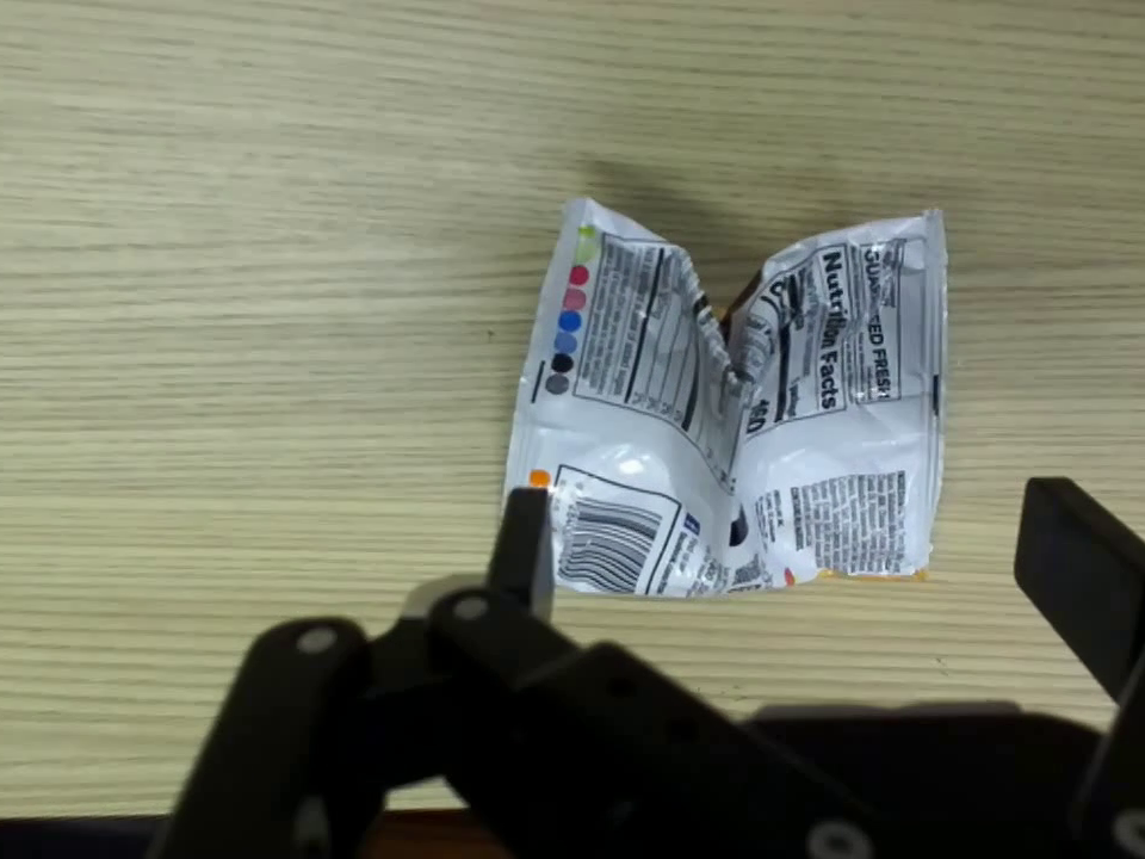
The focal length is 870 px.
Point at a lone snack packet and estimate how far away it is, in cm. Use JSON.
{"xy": [632, 455], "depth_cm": 23.4}
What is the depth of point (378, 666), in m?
0.11
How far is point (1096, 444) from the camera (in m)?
0.27
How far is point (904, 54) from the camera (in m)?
0.22
